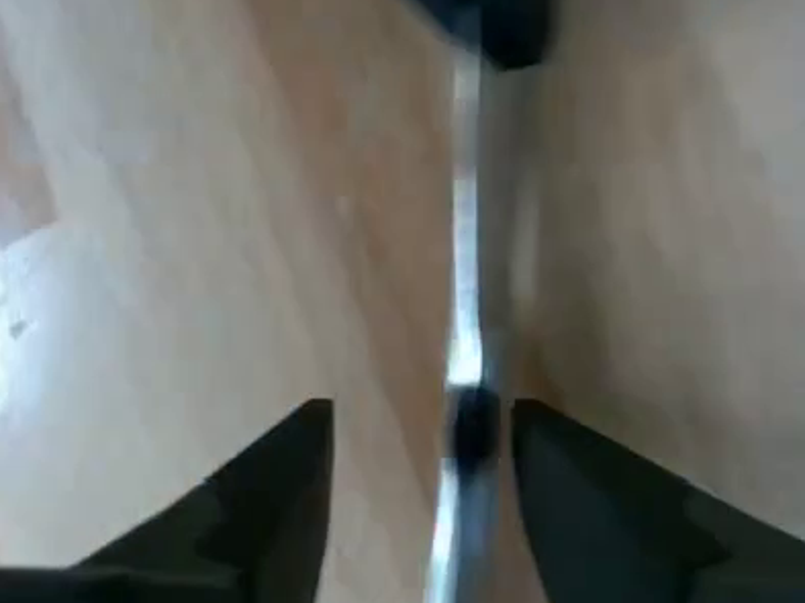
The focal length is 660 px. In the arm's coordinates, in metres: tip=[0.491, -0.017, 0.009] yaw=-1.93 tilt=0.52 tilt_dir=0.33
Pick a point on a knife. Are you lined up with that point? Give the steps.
Knife: at (468, 260)
Spot straight below the gripper: (446, 417)
Offset right in the image ~ 0.004 m
Offset up in the image ~ 0.028 m
Image right, in the arm's axes = (cos(yaw), sin(yaw)) = (cos(-1.93), sin(-1.93)) = (-0.352, -0.936)
Image up, in the arm's axes = (-sin(yaw), cos(yaw)) = (0.936, -0.352)
Move = offset right * image right + offset up * image up = 0.004 * (-0.352, -0.936) + 0.028 * (0.936, -0.352) = (0.025, -0.014) m
Target = tip + move = (0.491, -0.017) + (0.025, -0.014) = (0.516, -0.031) m
Length of the move = sqrt(0.025**2 + (-0.014)**2) = 0.029 m
Lined up (within 0.02 m)? 0.029 >= 0.02, so no
